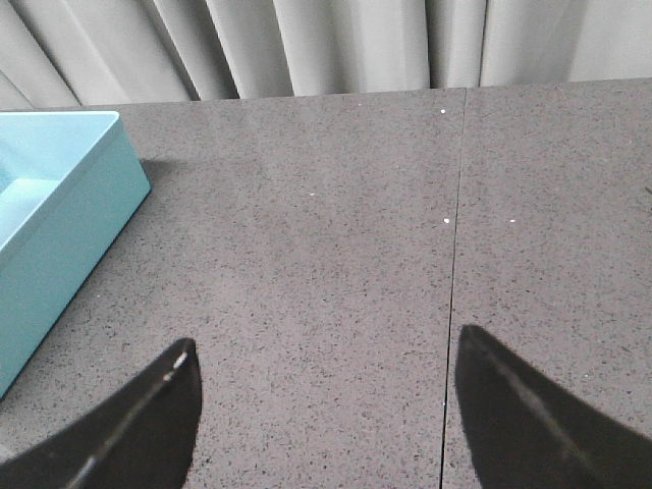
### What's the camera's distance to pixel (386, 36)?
approximately 60.4 centimeters

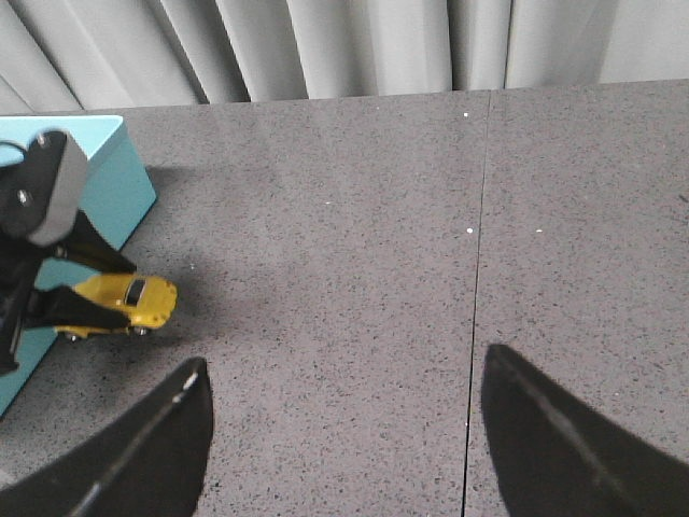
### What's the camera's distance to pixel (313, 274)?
approximately 47.9 centimeters

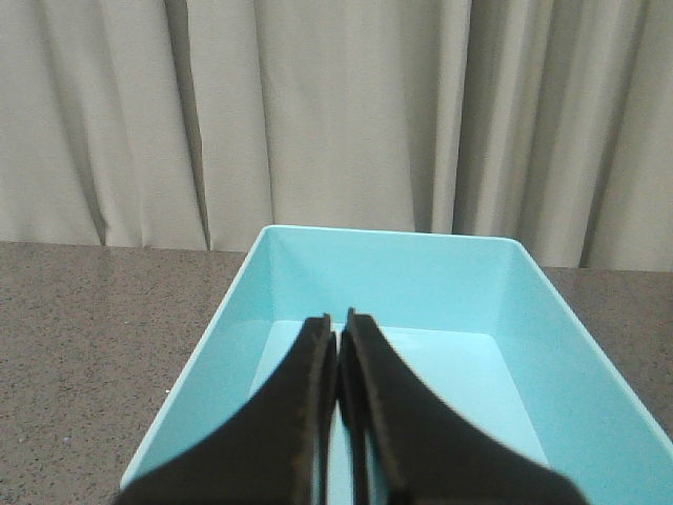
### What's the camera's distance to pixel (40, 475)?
approximately 33.6 centimeters

